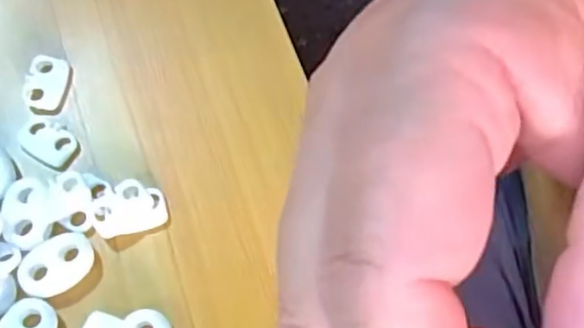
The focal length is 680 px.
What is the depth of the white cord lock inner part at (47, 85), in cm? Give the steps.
Opposite edges: (46, 55), (46, 115)
Real size: about 1.9 cm
Size in the image = 115 - 55 = 60 px
Distance from the camera = focal length * real size / size in the image = 680 * 1.9 / 60 = 21.5 cm
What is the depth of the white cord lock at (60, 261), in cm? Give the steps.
Opposite edges: (20, 287), (92, 244)
Real size: about 2.4 cm
Size in the image = sqrt((92 - 20)^2 + (287 - 244)^2) = 84 px
Distance from the camera = focal length * real size / size in the image = 680 * 2.4 / 84 = 19.4 cm
